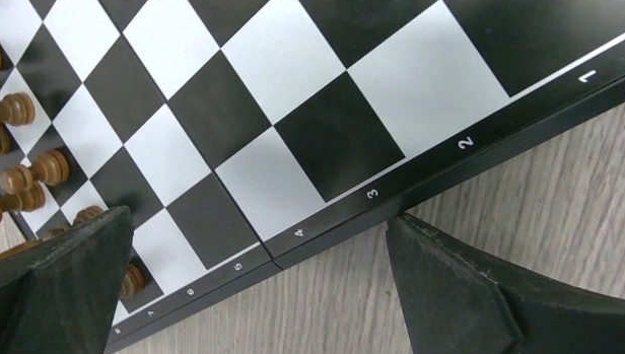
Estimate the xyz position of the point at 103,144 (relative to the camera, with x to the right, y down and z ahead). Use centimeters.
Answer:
(-9.2, -1.4, 18.5)

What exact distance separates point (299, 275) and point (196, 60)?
0.310ft

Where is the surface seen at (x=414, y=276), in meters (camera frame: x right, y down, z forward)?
(0.028, 0.028, 0.129)

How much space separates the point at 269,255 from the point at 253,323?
0.045 m

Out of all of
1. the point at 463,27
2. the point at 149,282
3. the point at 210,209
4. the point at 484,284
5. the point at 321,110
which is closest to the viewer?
the point at 484,284

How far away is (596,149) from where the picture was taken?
129mm

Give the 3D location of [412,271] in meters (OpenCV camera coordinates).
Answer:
(0.028, 0.027, 0.130)

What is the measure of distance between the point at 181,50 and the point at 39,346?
0.350 ft

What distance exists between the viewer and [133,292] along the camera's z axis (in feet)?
0.675

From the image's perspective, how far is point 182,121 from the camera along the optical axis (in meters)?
0.165

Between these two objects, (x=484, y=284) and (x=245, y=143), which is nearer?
(x=484, y=284)

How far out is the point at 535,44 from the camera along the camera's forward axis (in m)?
0.119

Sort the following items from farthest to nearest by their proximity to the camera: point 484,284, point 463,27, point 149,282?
1. point 149,282
2. point 463,27
3. point 484,284

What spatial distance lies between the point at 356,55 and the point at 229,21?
0.045m

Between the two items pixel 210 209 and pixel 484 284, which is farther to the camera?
pixel 210 209

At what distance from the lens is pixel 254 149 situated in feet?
0.522

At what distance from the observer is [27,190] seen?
201 millimetres

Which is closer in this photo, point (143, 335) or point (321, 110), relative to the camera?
point (321, 110)

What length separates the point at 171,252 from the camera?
0.635 feet

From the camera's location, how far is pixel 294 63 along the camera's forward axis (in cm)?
14.1

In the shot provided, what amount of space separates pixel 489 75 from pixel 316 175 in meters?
0.062

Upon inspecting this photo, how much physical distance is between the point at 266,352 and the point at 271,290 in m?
0.035

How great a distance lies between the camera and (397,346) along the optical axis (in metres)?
0.174
